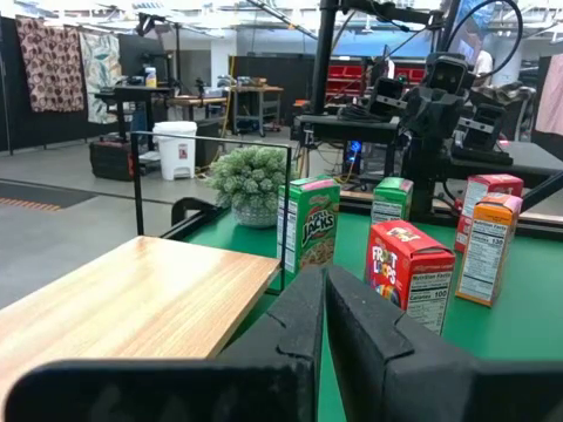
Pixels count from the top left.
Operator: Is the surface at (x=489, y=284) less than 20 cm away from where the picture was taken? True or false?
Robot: false
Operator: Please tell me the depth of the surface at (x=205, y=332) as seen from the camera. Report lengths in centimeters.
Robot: The surface at (x=205, y=332) sits about 31.2 cm away.
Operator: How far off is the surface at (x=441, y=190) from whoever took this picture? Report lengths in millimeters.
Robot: It's about 755 mm away.
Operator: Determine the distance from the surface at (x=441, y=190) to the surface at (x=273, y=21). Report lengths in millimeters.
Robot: Best guess: 5061 mm.
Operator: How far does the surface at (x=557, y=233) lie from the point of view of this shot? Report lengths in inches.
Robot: That's 25.5 in.
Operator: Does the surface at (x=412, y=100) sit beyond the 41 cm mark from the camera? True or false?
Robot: true
